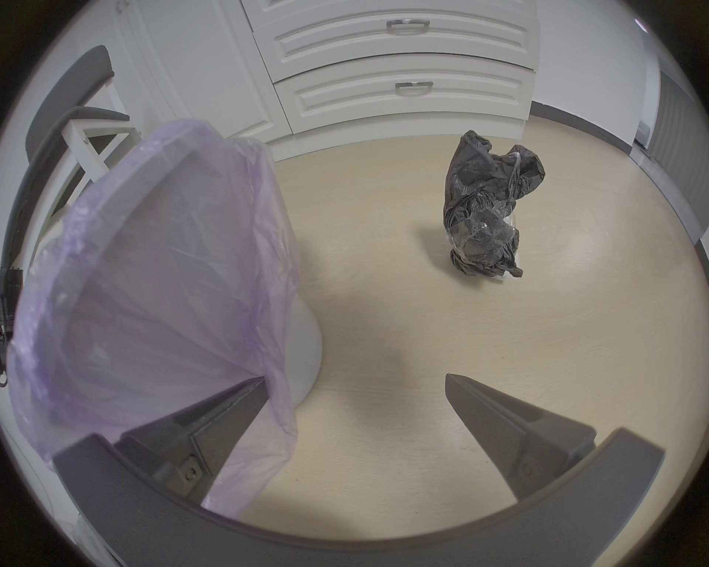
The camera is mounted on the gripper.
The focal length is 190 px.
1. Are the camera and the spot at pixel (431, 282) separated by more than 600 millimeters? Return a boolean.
false
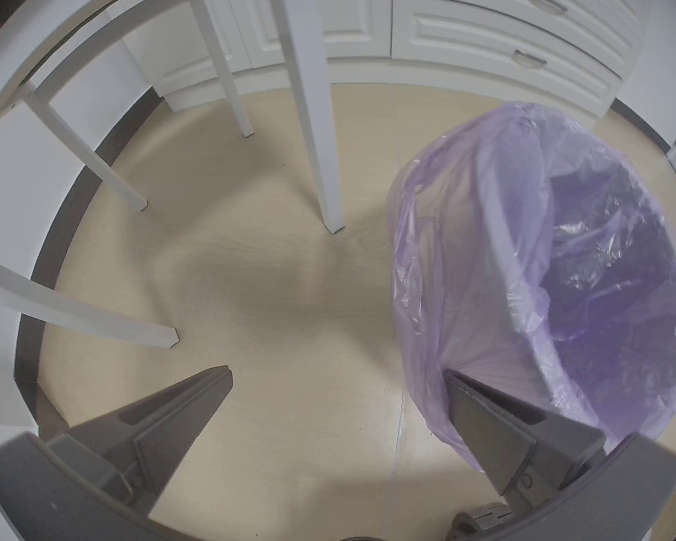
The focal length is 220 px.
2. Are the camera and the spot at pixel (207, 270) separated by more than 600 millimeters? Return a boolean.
false
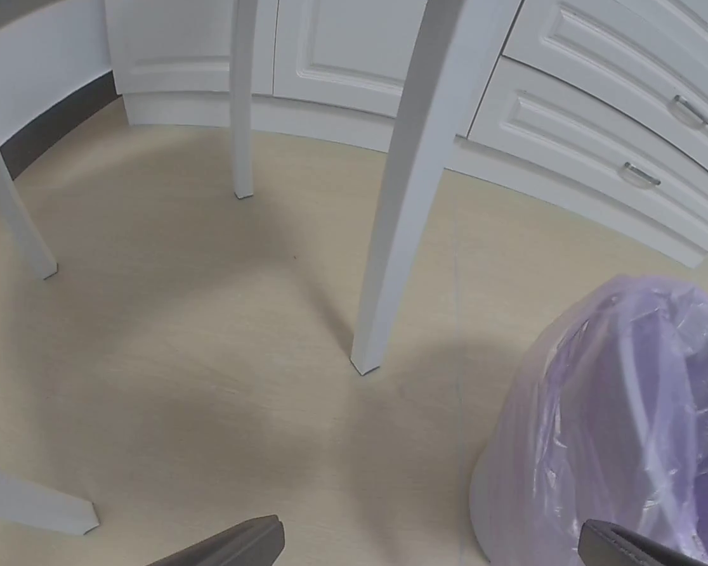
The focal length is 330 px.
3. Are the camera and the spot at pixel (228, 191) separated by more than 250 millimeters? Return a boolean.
true
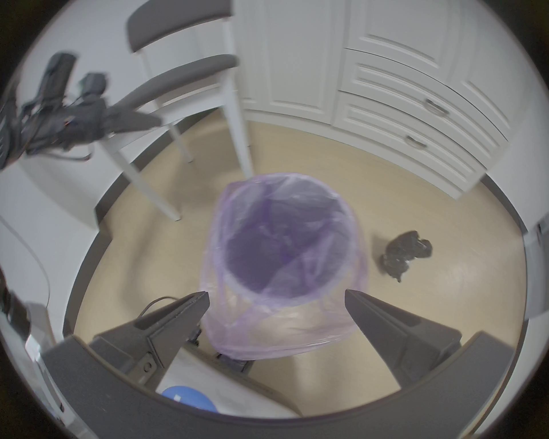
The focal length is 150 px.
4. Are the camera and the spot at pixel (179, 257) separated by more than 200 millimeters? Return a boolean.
true
